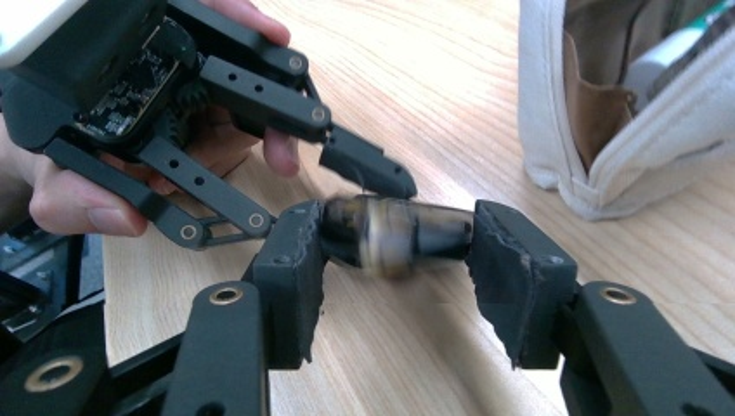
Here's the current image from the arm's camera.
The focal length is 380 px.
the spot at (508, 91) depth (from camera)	198mm.
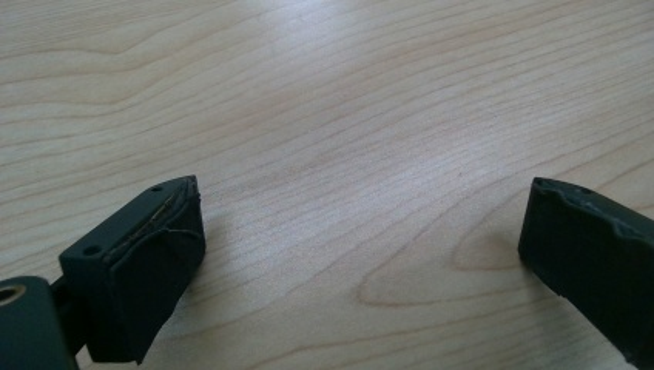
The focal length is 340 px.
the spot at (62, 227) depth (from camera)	100mm.
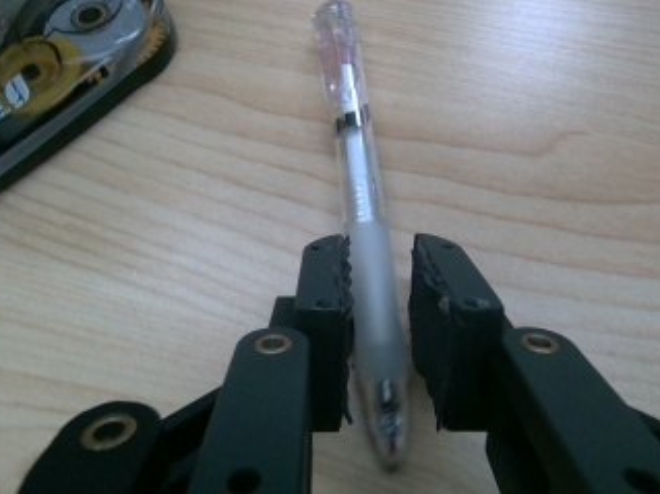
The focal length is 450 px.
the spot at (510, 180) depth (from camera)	128mm.
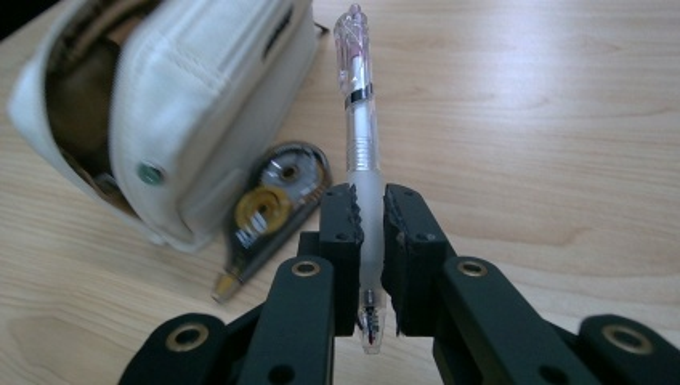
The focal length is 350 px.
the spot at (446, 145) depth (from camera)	219mm.
